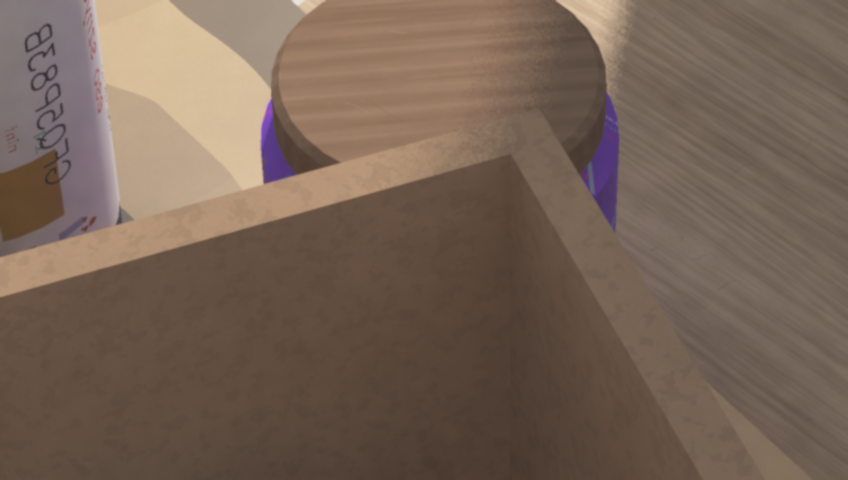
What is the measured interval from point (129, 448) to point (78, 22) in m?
0.138

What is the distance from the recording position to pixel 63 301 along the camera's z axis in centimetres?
61.4

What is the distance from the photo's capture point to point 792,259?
0.848 m

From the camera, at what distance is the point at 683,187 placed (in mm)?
869

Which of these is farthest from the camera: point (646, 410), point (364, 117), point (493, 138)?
point (364, 117)

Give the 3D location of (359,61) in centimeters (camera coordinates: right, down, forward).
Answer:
(-1.6, -4.3, 72.1)

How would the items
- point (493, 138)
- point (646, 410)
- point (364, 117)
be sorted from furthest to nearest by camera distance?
point (364, 117), point (493, 138), point (646, 410)

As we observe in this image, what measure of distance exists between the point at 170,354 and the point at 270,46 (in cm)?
29.1

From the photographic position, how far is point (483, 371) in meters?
0.679

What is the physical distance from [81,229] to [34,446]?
0.493ft

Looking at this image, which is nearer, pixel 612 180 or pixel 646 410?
pixel 646 410

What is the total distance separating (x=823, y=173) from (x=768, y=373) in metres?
0.082

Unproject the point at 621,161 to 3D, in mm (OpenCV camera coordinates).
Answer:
(58, -23, 878)

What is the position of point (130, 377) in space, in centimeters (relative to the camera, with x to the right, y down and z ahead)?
(-6.3, 3.0, 63.7)

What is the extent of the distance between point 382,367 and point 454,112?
0.243 ft

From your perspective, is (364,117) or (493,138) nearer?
(493,138)

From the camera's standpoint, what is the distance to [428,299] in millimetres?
656

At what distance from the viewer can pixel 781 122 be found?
2.914ft

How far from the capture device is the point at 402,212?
0.633 metres

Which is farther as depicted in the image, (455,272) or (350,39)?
(350,39)

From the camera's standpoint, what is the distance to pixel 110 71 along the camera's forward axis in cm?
90.8

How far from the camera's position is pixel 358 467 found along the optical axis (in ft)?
2.251

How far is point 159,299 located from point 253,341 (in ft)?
0.094
